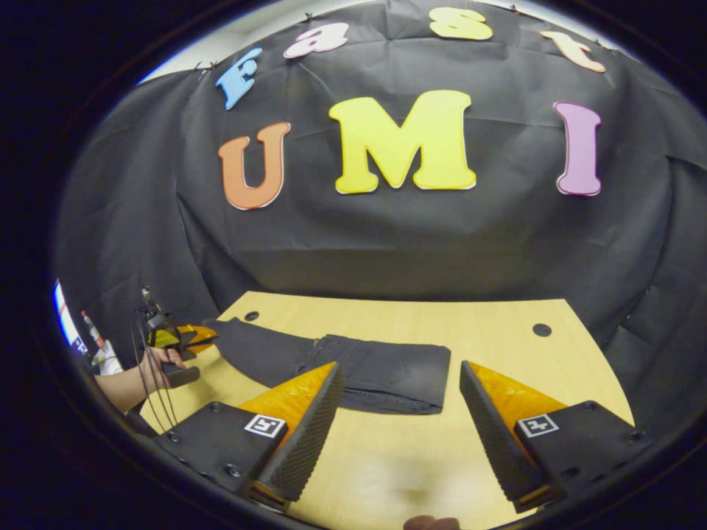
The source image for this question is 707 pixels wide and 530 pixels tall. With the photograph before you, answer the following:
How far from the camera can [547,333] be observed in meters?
0.428

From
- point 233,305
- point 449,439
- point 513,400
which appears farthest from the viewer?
point 233,305

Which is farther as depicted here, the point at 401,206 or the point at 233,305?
the point at 233,305

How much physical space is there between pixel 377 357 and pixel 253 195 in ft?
2.206

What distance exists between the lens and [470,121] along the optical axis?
0.418 meters

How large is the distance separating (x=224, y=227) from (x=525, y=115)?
1032mm

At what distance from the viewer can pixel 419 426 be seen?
315 millimetres

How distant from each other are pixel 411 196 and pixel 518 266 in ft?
1.223

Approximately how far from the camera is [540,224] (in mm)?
462

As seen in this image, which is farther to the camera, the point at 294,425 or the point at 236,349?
the point at 236,349

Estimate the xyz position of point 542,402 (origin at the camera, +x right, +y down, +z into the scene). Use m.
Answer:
(0.083, 0.075, 0.065)

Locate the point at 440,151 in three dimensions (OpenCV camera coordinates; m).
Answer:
(0.192, -0.315, 0.481)

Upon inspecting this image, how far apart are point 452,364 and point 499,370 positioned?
0.107 meters

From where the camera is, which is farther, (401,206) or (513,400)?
(401,206)

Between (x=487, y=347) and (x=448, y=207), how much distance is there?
1.311ft

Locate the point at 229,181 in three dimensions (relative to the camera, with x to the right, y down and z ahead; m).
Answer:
(-0.464, -0.334, 0.721)

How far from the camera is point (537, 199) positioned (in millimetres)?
435

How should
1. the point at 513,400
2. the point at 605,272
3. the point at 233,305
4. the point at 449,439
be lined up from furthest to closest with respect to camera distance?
the point at 233,305 → the point at 605,272 → the point at 449,439 → the point at 513,400

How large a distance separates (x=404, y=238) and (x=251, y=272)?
0.585 metres

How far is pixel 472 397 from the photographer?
10.0cm

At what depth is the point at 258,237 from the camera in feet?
2.527

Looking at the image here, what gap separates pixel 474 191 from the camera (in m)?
0.490

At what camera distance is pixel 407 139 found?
0.497m
